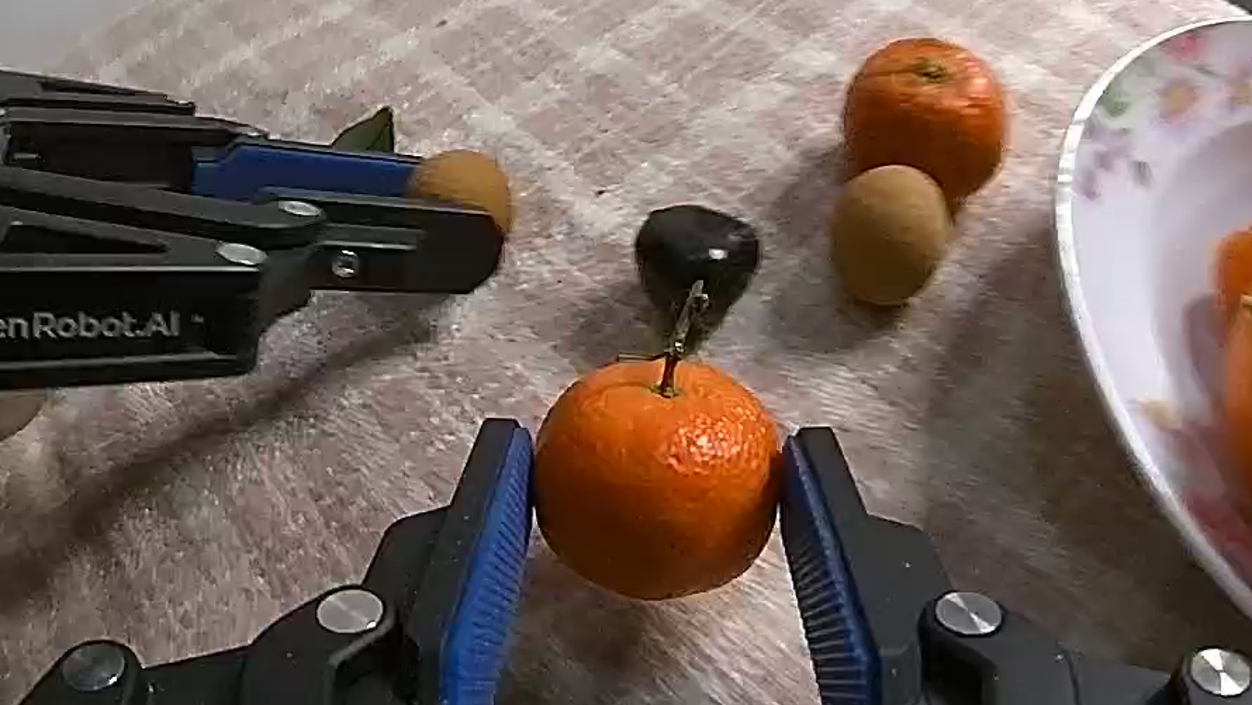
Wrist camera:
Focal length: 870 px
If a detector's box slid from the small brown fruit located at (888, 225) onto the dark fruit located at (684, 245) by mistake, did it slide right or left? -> left
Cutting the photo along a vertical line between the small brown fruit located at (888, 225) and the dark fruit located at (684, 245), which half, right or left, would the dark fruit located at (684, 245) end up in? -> left
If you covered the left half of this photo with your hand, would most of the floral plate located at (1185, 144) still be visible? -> yes
